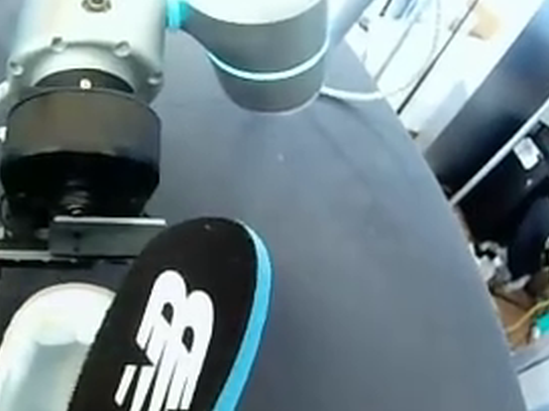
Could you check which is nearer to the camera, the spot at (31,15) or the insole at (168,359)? The insole at (168,359)
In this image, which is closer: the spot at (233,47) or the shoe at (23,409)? The shoe at (23,409)
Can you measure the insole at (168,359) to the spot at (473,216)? 212.5 centimetres
